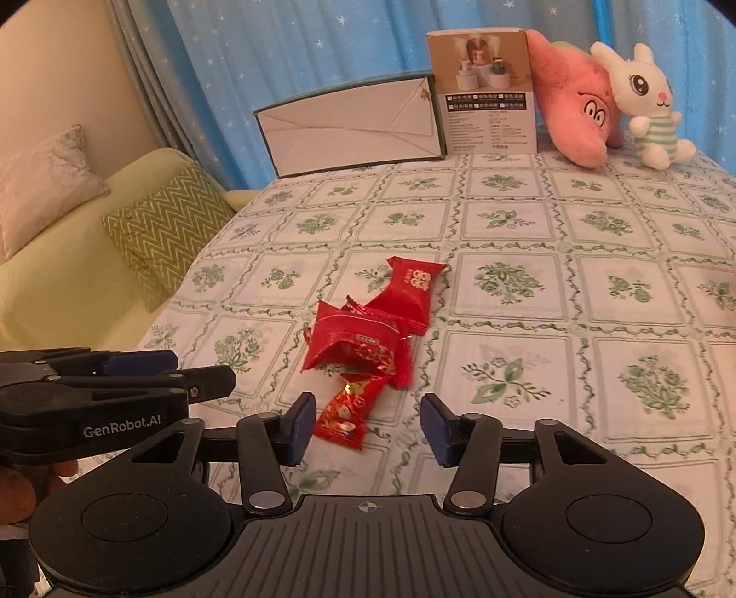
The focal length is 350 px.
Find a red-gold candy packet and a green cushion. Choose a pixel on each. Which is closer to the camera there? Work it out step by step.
Red-gold candy packet: at (341, 424), depth ≈ 18.5 cm
Green cushion: at (159, 233), depth ≈ 93.1 cm
Comparison: 18.5 < 93.1
Closer to the camera: red-gold candy packet
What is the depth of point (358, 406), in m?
0.184
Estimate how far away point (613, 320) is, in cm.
19.3
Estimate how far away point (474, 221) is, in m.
0.305
